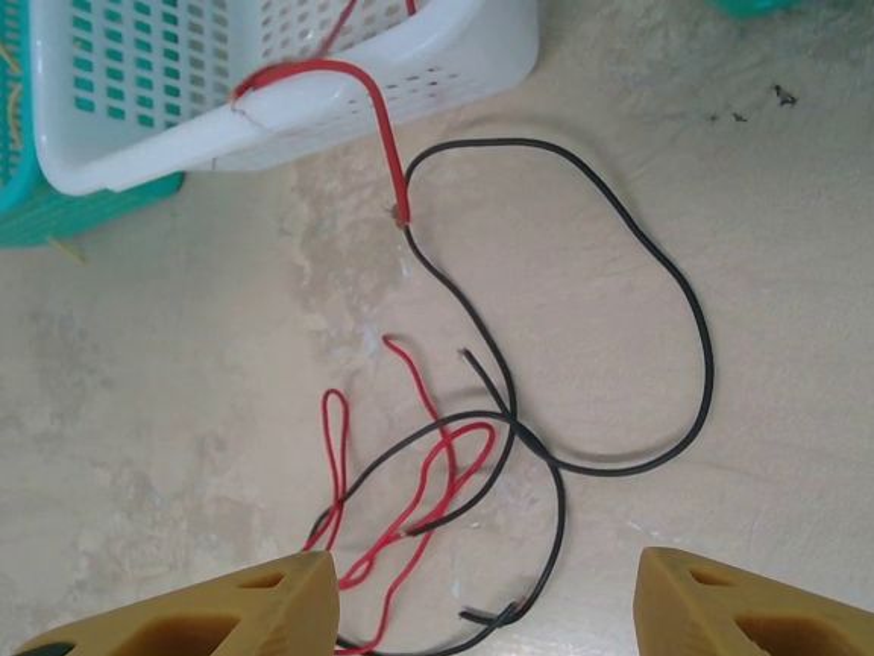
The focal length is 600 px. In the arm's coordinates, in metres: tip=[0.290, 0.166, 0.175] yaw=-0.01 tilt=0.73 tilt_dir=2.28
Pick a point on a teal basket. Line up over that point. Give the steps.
Teal basket: pixel (28, 213)
Going straight down, the gripper lands at: (697, 468)
Offset right in the picture ≈ -0.355 m
Offset up in the picture ≈ 0.133 m
Picture right, in the arm's axes = (cos(yaw), sin(yaw)) = (cos(-0.01), sin(-0.01)) = (1.000, -0.010)
Picture up, in the arm's axes = (-sin(yaw), cos(yaw)) = (0.010, 1.000)
Move = offset right × picture right + offset up × picture up = -0.355 × (1.000, -0.010) + 0.133 × (0.010, 1.000) = (-0.354, 0.137) m
New position = tip + move = (0.290, 0.166) + (-0.354, 0.137) = (-0.064, 0.303) m
Length of the move = √((-0.354)² + 0.137²) = 0.380 m
Already lined up (within 0.02 m)? 0.380 ≥ 0.02, so no
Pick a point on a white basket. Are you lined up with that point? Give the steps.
White basket: pixel (137, 76)
Going straight down, the gripper lands at: (697, 468)
Offset right in the picture ≈ -0.270 m
Offset up in the picture ≈ 0.198 m
Picture right, in the arm's axes = (cos(yaw), sin(yaw)) = (cos(-0.01), sin(-0.01)) = (1.000, -0.010)
Picture up, in the arm's axes = (-sin(yaw), cos(yaw)) = (0.010, 1.000)
Move = offset right × picture right + offset up × picture up = -0.270 × (1.000, -0.010) + 0.198 × (0.010, 1.000) = (-0.268, 0.201) m
New position = tip + move = (0.290, 0.166) + (-0.268, 0.201) = (0.022, 0.367) m
Length of the move = √((-0.268)² + 0.201²) = 0.335 m
Lined up (within 0.02 m)? 0.335 ≥ 0.02, so no
